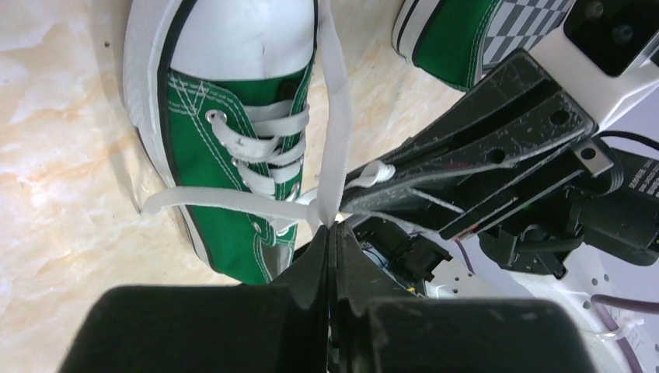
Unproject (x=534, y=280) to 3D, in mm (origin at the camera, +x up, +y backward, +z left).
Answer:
(-85, -301, -180)

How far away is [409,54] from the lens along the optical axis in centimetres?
27.3

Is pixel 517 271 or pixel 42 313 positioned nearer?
pixel 42 313

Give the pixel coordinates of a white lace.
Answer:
(337,116)

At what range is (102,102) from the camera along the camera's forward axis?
15.3 cm

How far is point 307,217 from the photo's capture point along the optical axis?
0.17 m

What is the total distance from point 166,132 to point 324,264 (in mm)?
106

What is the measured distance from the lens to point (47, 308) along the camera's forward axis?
214 millimetres

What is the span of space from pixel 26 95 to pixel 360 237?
1.680ft

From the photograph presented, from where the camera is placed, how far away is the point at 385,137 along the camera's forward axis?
1.349 feet

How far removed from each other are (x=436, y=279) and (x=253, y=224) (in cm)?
39.3

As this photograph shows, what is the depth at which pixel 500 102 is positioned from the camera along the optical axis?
0.564 feet

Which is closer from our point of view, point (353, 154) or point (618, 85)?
point (618, 85)

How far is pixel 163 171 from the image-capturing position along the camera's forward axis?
17.9 cm

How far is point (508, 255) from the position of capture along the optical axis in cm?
28.5

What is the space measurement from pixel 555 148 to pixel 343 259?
12.9cm

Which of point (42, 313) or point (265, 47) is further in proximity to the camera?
point (42, 313)

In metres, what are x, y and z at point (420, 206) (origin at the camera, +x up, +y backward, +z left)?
(-0.012, -0.202, -0.051)
